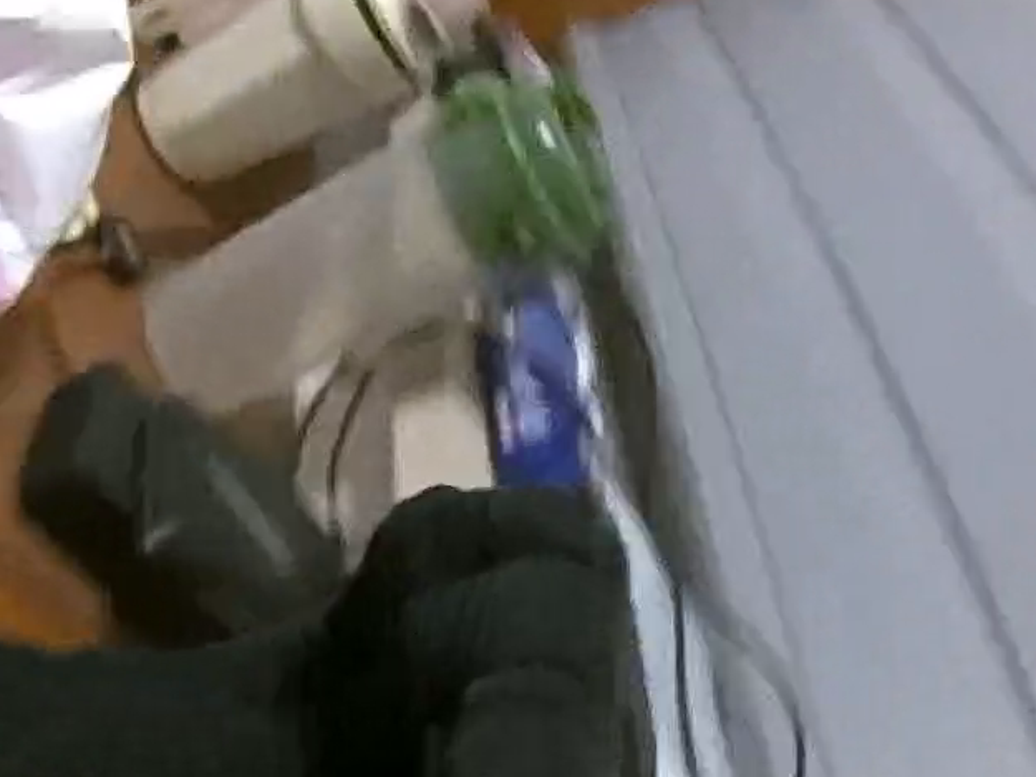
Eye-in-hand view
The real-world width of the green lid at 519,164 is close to 7.1 cm.
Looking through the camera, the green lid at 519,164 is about 47.3 cm away.
